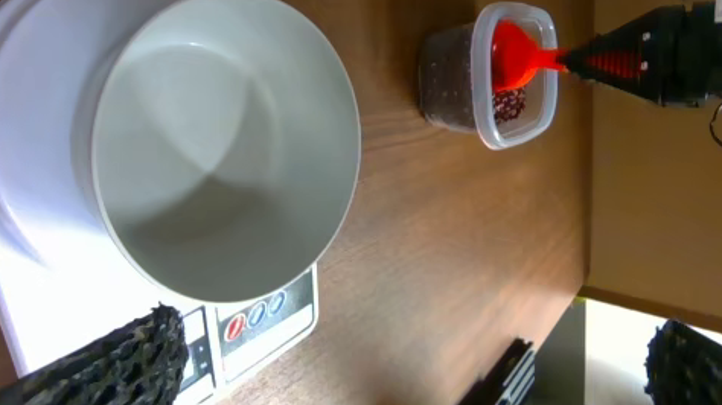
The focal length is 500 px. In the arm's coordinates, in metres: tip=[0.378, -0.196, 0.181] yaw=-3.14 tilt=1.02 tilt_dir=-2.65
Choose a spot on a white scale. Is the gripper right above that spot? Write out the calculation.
White scale: at (67, 290)
Going straight down, the gripper lands at: (79, 247)
Gap right in the image ≈ 0.001 m
Gap up in the image ≈ -0.019 m
Image right, in the arm's axes = (cos(yaw), sin(yaw)) = (cos(-3.14), sin(-3.14)) = (-1.000, -0.002)
Image up, in the arm's axes = (-sin(yaw), cos(yaw)) = (0.002, -1.000)
Move = gap right × image right + gap up × image up = 0.001 × (-1.000, -0.002) + (-0.019) × (0.002, -1.000) = (-0.001, 0.019) m
New position = tip + move = (0.378, -0.196) + (-0.001, 0.019) = (0.377, -0.177) m
Length of the move = √((-0.001)² + 0.019²) = 0.019 m
Lined up (within 0.02 m)? 0.019 < 0.02, so yes
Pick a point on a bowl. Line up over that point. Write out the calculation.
Bowl: at (227, 140)
Going straight down, the gripper lands at: (79, 247)
Gap right in the image ≈ 0.060 m
Gap up in the image ≈ 0.041 m
Image right, in the arm's axes = (cos(yaw), sin(yaw)) = (cos(-3.14), sin(-3.14)) = (-1.000, -0.002)
Image up, in the arm's axes = (-sin(yaw), cos(yaw)) = (0.002, -1.000)
Move = gap right × image right + gap up × image up = 0.060 × (-1.000, -0.002) + 0.041 × (0.002, -1.000) = (-0.060, -0.041) m
New position = tip + move = (0.378, -0.196) + (-0.060, -0.041) = (0.318, -0.237) m
Length of the move = √((-0.060)² + (-0.041)²) = 0.073 m
Lined up before moving (within 0.02 m)? 0.073 ≥ 0.02, so no
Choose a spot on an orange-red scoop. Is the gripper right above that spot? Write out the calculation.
Orange-red scoop: at (521, 57)
Going straight down, the gripper lands at: (79, 247)
Gap right in the image ≈ 0.330 m
Gap up in the image ≈ 0.119 m
Image right, in the arm's axes = (cos(yaw), sin(yaw)) = (cos(-3.14), sin(-3.14)) = (-1.000, -0.002)
Image up, in the arm's axes = (-sin(yaw), cos(yaw)) = (0.002, -1.000)
Move = gap right × image right + gap up × image up = 0.330 × (-1.000, -0.002) + 0.119 × (0.002, -1.000) = (-0.330, -0.120) m
New position = tip + move = (0.378, -0.196) + (-0.330, -0.120) = (0.048, -0.316) m
Length of the move = √((-0.330)² + (-0.120)²) = 0.351 m
Lined up (within 0.02 m)? 0.351 ≥ 0.02, so no
